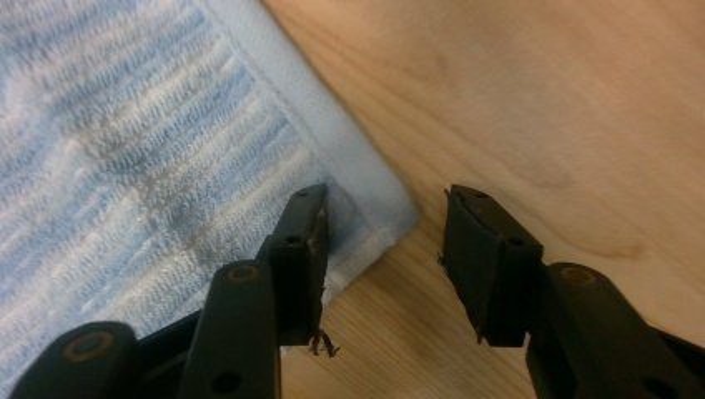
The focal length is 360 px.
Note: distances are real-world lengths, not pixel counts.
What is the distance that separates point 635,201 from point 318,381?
11.8 centimetres

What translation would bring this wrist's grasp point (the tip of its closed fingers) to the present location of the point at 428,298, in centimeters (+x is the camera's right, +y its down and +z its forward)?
(1.6, 2.6, 0.5)

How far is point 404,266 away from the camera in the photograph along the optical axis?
4.54 inches

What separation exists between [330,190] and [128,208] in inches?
2.44

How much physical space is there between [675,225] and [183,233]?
0.15 meters

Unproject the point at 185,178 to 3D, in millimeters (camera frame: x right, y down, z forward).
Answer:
(-52, -6, 113)

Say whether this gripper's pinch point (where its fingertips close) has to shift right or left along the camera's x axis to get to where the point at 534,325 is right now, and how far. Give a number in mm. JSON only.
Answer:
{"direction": "right", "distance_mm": 27}

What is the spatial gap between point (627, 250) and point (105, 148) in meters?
0.17

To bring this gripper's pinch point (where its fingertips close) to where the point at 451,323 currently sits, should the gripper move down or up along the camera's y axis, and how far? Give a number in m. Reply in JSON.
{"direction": "down", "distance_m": 0.034}

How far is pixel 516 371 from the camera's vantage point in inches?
4.81

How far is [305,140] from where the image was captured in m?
0.11

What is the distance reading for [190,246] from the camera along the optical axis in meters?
0.10

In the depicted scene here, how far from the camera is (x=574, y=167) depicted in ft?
0.36

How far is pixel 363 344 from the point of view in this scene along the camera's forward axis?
0.12 meters

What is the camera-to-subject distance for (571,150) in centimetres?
10.9

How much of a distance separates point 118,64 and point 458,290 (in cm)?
11.5

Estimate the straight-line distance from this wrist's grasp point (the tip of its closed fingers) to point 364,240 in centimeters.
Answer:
0.8

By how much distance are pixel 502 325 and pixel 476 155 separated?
0.05 meters

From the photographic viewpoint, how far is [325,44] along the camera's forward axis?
0.339 ft

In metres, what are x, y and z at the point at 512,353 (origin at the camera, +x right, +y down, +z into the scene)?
(0.054, 0.052, 0.121)

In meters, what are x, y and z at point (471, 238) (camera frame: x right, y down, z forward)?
(0.027, 0.009, 0.080)

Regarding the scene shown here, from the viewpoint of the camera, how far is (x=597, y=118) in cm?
10.8

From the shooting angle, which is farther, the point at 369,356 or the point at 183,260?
the point at 369,356
